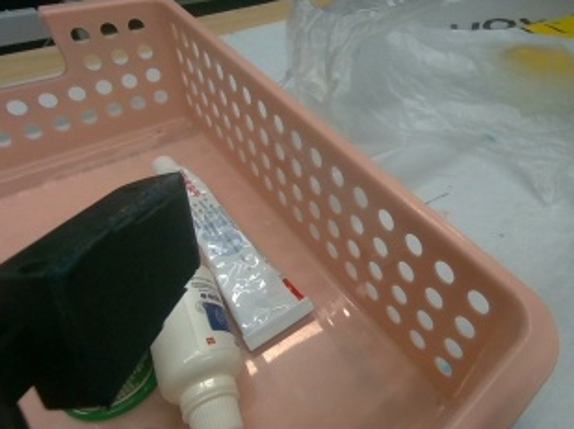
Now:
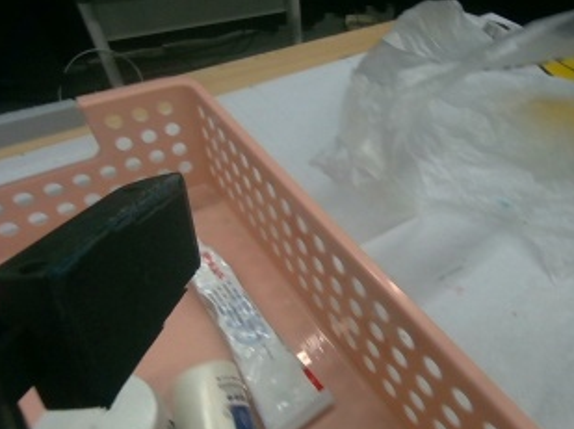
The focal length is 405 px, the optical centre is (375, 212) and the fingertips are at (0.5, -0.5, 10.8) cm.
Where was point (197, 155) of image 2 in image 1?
[173, 82]
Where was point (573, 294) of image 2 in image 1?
[560, 218]
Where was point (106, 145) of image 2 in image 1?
[73, 64]
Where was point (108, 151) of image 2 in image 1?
[76, 70]
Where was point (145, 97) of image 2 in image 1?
[114, 11]
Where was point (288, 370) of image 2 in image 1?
[267, 279]
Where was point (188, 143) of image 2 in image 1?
[162, 69]
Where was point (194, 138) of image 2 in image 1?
[168, 62]
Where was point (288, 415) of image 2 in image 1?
[267, 320]
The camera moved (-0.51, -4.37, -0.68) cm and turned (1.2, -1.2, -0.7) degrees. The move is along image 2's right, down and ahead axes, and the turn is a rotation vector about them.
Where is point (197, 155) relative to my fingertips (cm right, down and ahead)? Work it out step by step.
Match in image 1: (173, 82)
Lens distortion: small
Corrected for the turn = (173, 82) rotated by (-1.2, 1.2, 0.7) degrees = (186, 90)
Disparity in y = 90 - 155 = -65 px
Pixels from centre = 90 - 212 = -122 px
Depth = (focal length * move down - pixels from centre * move ahead) / disparity = (405 * (-4.37) - (-122) * (-0.68)) / (-65) = (-1769.85 - 82.96) / (-65) = -1852.81 / (-65) = 28.5 cm
Right of the camera = (x - centre x) * depth / focal length = (197 - 375) * 28.5 / 405 = -12.5 cm
Down from the camera = (y - centre y) * depth / focal length = (155 - 212) * 28.5 / 405 = -4.0 cm
Offset = (right, down, depth) - fingertips = (-12.5, -4.0, 28.5) - (0.5, -0.5, 10.8) = (-13.0, -3.5, 17.7) cm
Between the fingers? no
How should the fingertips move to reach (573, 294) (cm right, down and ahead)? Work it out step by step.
Match in image 1: (560, 218)
Lens distortion: small
Corrected for the turn = (560, 218) rotated by (-1.2, 1.2, 0.7) degrees = (570, 229)
Disparity in y = 229 - 294 = -65 px
Pixels from centre = 229 - 212 = 17 px
Depth = (focal length * move down - pixels from centre * move ahead) / disparity = (405 * (-4.37) - 17 * (-0.68)) / (-65) = (-1769.85 - (-11.56)) / (-65) = -1758.29 / (-65) = 27.1 cm
Right of the camera = (x - centre x) * depth / focal length = (573 - 375) * 27.1 / 405 = 13.2 cm
Down from the camera = (y - centre y) * depth / focal length = (294 - 212) * 27.1 / 405 = 5.5 cm
Offset = (right, down, depth) - fingertips = (13.2, 5.5, 27.1) - (0.5, -0.5, 10.8) = (12.7, 6.0, 16.3) cm
Between the fingers? no
